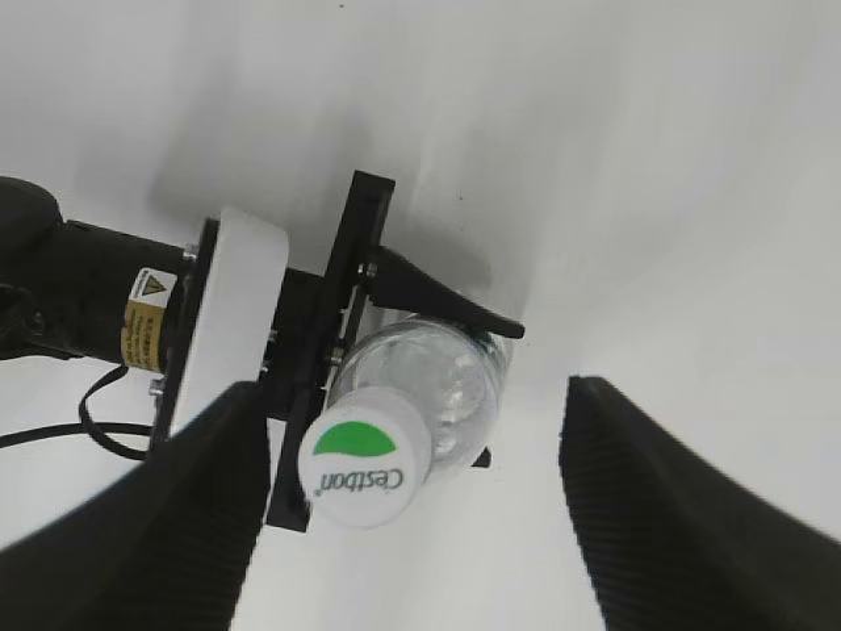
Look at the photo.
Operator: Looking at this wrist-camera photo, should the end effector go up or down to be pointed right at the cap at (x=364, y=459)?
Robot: down
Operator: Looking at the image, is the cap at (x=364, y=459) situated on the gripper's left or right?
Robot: left
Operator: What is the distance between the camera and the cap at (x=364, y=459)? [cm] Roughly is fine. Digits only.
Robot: 15
